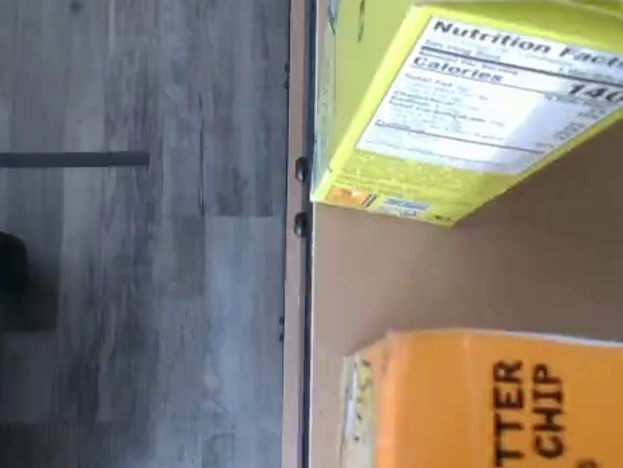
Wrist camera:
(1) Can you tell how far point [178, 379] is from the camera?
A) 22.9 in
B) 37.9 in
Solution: B
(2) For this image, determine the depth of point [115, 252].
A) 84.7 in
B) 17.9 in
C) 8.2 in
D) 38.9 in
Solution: D
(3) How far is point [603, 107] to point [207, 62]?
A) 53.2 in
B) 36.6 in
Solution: B
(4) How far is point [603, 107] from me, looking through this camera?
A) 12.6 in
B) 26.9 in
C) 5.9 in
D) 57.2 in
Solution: C
